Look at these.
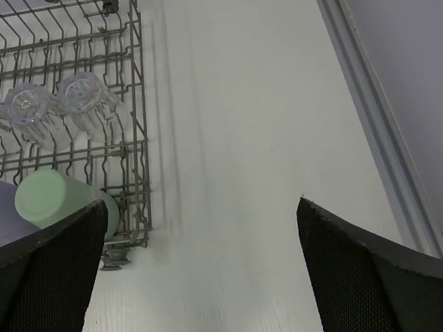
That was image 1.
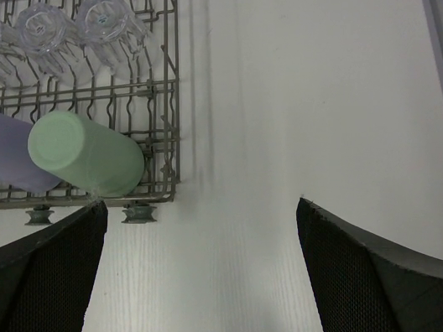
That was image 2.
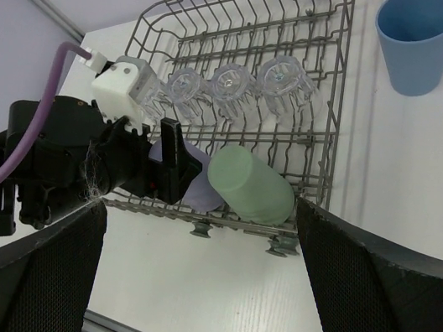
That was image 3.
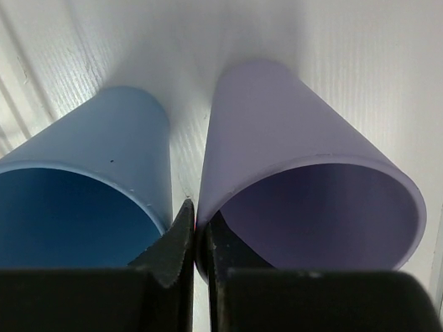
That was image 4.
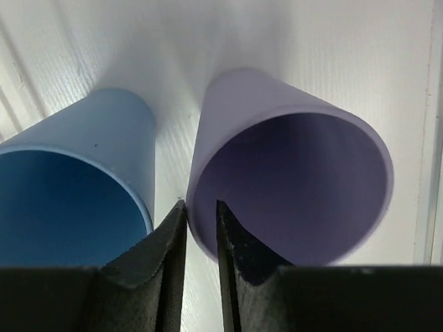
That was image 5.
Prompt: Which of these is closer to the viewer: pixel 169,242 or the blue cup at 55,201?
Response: Pixel 169,242 is nearer.

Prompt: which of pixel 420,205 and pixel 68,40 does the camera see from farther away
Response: Pixel 420,205 is deeper.

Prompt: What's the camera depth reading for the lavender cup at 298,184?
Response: Roughly 19.8 centimetres.

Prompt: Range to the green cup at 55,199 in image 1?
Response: Around 34.0 centimetres.

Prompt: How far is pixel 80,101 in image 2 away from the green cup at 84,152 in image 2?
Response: Best guess: 19.4 centimetres.

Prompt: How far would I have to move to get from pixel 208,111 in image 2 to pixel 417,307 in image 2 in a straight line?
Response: They're about 38.7 centimetres apart.

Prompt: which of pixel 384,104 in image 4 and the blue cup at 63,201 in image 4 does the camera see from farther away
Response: Pixel 384,104 in image 4 is the farther one.

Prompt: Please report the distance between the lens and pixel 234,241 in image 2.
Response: It's 40.2 centimetres away.

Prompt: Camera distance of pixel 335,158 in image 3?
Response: 48.1 centimetres from the camera.

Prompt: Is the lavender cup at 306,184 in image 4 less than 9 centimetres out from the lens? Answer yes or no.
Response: No

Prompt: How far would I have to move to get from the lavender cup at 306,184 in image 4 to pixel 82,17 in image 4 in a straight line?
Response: My estimate is 17.0 centimetres.

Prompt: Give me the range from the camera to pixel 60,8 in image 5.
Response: Pixel 60,8 in image 5 sits about 20.8 centimetres away.

